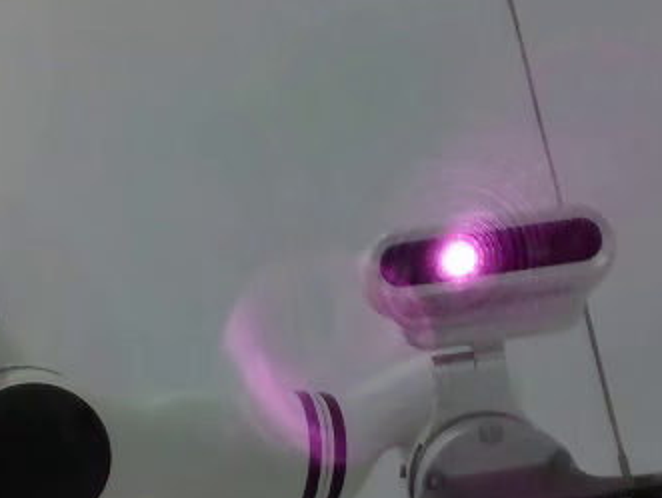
> How far does the camera sit from point (645, 73) (inches)?
31.0 in
> Where along the depth axis is point (617, 415), counting from the camera (inches)?
31.2 in
> How far does point (627, 269) lie from the point of view of this shot (inches)?
31.1 in
> Checking: how far is point (239, 195) from my camera right now (inches)?
31.7 in
